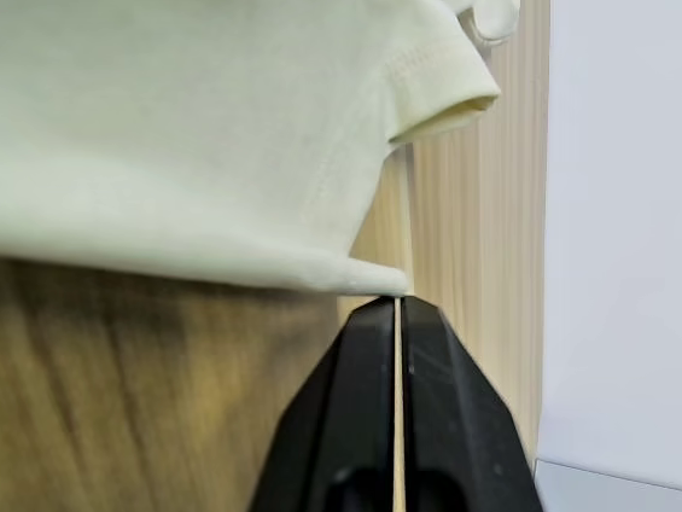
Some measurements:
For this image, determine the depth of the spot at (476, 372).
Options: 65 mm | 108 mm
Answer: 65 mm
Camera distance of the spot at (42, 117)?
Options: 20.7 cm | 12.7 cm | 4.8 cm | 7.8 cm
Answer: 7.8 cm
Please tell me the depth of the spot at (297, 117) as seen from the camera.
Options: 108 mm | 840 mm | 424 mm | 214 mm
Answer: 108 mm
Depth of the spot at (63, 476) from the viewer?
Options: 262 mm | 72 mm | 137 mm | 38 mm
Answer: 72 mm
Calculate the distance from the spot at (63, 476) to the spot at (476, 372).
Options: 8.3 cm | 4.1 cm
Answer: 8.3 cm
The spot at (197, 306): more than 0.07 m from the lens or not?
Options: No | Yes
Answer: Yes
